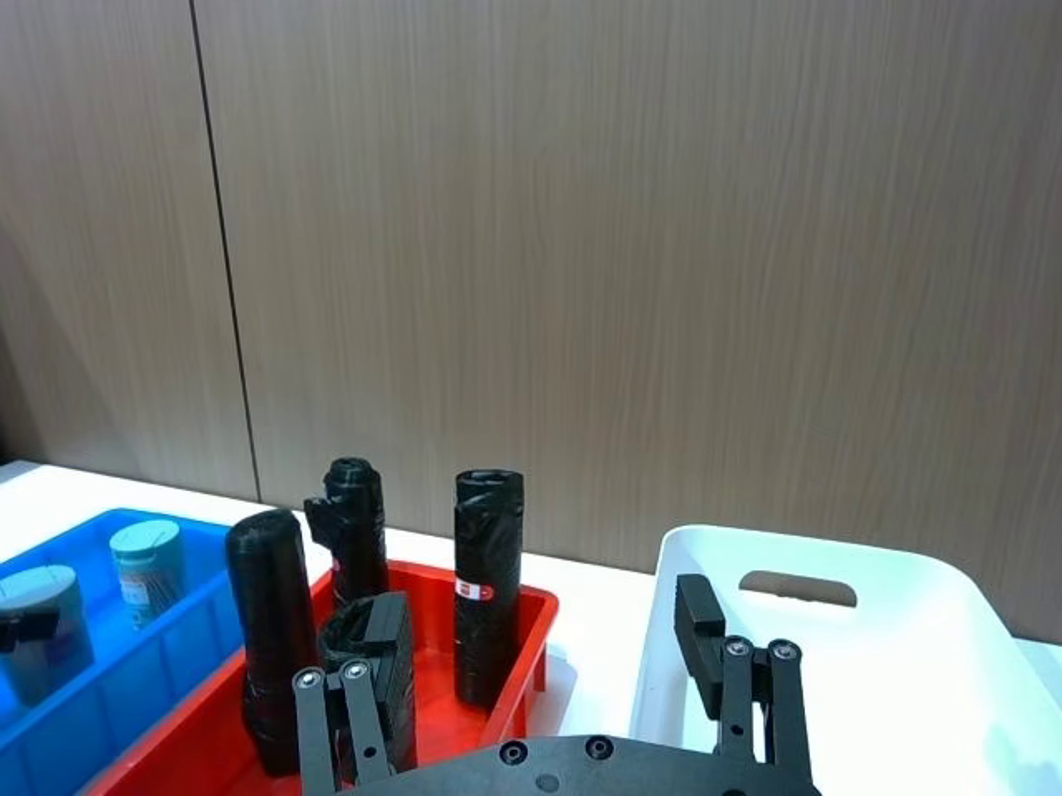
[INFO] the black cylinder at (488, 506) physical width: 4 centimetres
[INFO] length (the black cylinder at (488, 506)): 16 centimetres
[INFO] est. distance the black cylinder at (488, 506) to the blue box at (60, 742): 28 centimetres
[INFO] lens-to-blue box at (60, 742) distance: 37 centimetres
